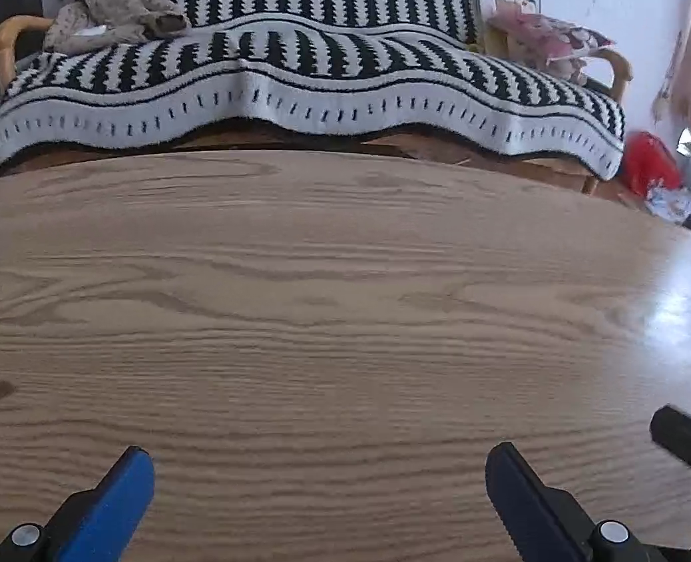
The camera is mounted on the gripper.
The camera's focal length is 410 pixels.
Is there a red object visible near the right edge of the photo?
Yes, there is.
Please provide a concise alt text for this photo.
A robot gripper is positioned over a wood-grain surface, with a seat draped in a black-and-white patterned cover beyond it.
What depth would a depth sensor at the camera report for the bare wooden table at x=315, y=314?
About 0.225 m.
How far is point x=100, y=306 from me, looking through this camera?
About 0.211 m.
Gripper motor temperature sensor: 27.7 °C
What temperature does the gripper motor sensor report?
The gripper motor sensor reports a temperature of 27.7 °C.
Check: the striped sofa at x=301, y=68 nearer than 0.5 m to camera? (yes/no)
No.
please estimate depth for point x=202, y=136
About 0.784 m.
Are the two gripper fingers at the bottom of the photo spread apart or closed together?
The two gripper fingers are spread apart.
